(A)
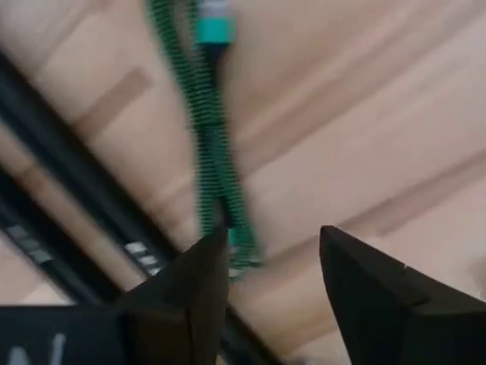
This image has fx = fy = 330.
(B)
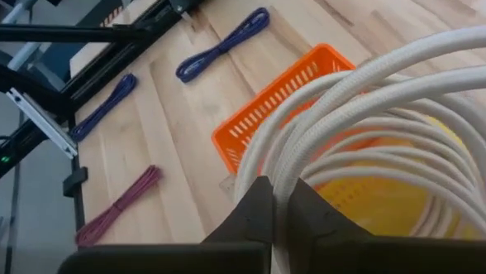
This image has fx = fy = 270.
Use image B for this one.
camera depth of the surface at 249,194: 0.084 meters
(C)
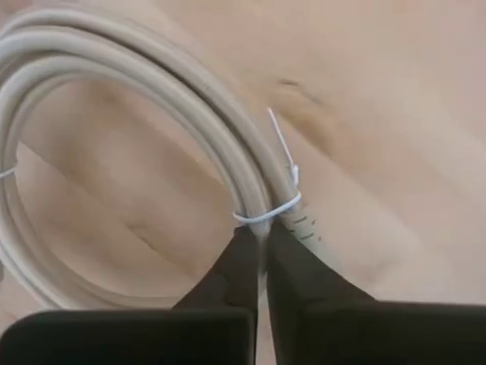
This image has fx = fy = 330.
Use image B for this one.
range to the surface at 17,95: 0.475 meters
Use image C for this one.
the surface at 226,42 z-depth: 0.144 meters
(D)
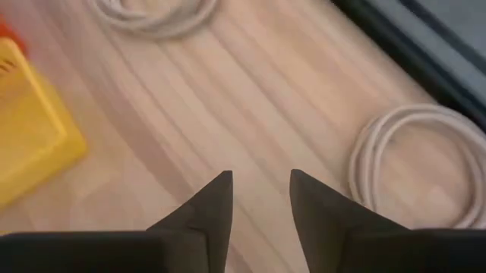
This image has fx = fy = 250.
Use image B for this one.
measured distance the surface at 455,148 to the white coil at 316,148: 0.109 meters
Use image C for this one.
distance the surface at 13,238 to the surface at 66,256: 0.047 meters
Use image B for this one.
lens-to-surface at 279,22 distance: 0.384 meters
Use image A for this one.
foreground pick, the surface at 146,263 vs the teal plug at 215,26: the teal plug at 215,26
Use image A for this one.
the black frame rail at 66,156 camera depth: 0.170 meters
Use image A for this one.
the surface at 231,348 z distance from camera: 0.202 meters
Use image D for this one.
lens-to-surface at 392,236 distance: 0.047 meters
